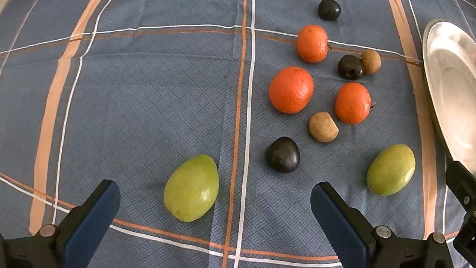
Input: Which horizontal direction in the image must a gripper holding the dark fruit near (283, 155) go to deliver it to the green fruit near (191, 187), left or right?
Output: left
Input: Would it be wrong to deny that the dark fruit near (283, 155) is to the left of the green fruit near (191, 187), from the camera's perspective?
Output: no
